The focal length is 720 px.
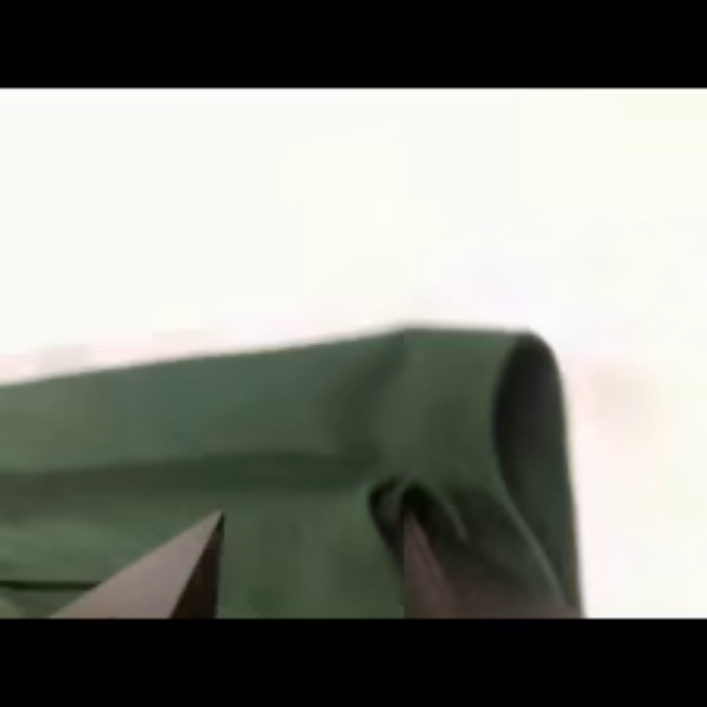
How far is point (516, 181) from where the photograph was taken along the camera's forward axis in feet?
0.628

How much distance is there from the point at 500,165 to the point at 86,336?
0.651ft

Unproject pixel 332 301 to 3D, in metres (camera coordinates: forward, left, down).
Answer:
(0.233, -0.008, -0.029)

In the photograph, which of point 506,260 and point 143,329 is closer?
point 506,260

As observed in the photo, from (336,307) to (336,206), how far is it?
0.104 feet

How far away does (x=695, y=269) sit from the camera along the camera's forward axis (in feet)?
0.555

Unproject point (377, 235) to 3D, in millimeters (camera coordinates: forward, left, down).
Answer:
(218, -21, -47)

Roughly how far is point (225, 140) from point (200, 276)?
49 mm

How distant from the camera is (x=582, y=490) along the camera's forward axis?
197 millimetres

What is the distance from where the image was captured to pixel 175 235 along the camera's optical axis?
10.73 inches

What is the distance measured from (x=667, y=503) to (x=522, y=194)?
0.088 metres

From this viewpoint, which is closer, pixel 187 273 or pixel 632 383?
pixel 632 383

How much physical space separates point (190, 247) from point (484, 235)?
0.378ft

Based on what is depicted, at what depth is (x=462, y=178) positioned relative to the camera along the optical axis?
201 millimetres

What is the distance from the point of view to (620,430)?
187mm

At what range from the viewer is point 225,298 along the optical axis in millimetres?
262

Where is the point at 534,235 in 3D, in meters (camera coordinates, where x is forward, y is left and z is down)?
(0.191, -0.060, -0.042)

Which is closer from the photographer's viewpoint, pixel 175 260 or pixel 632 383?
pixel 632 383

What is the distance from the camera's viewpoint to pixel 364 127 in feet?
0.715

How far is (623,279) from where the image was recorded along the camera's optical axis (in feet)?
0.588

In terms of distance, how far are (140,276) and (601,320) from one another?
0.178 m
